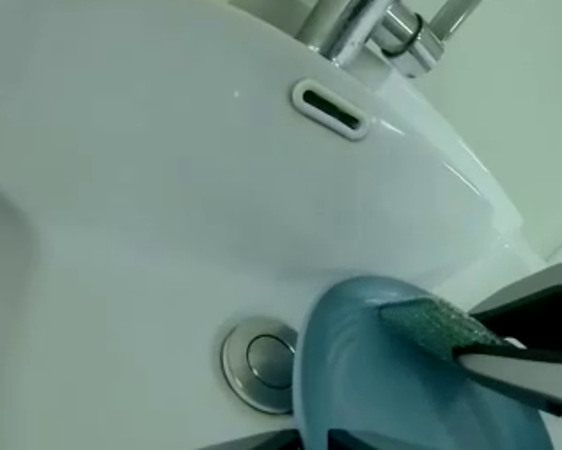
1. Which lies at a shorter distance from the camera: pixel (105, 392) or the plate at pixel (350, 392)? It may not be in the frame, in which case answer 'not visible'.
pixel (105, 392)
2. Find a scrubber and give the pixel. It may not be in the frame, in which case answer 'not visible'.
(438, 321)
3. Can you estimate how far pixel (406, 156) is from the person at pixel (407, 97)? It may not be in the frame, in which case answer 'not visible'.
not visible
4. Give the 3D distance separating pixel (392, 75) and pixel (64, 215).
roughly 276 millimeters
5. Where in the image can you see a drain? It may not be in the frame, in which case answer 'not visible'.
(263, 362)
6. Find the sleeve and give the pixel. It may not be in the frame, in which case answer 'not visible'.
not visible
